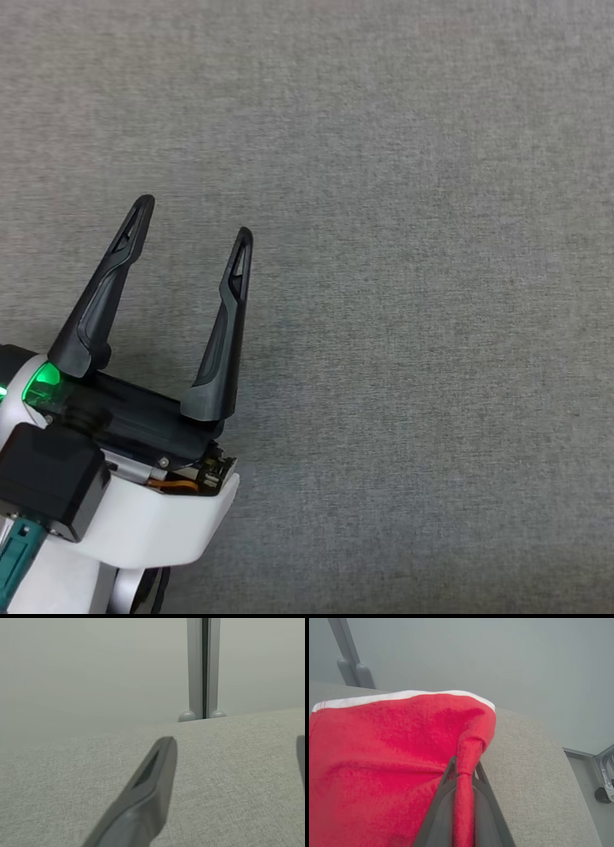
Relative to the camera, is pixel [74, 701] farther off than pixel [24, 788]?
yes
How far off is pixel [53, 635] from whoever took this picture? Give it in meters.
0.576 m
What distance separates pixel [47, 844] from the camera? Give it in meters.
0.196 m
